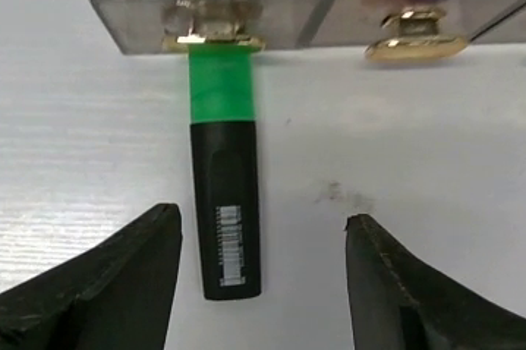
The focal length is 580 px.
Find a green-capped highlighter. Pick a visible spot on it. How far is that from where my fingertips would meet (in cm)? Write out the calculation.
Where the fingertips would meet: pixel (259, 223), depth ≈ 14.9 cm
Green-capped highlighter: pixel (219, 66), depth ≈ 23.9 cm
Forward = object depth - fingertip depth = 23.9 - 14.9 = 9.0 cm
Right of the fingertips ≈ -2.0 cm
Down from the fingertips ≈ -5.5 cm
Straight-line distance = √(forward² + right² + down²) = √(9.0² + (-2.0)² + (-5.5)²) = 10.7 cm
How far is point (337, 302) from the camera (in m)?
0.249
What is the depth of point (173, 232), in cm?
14.8
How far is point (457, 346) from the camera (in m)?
0.062
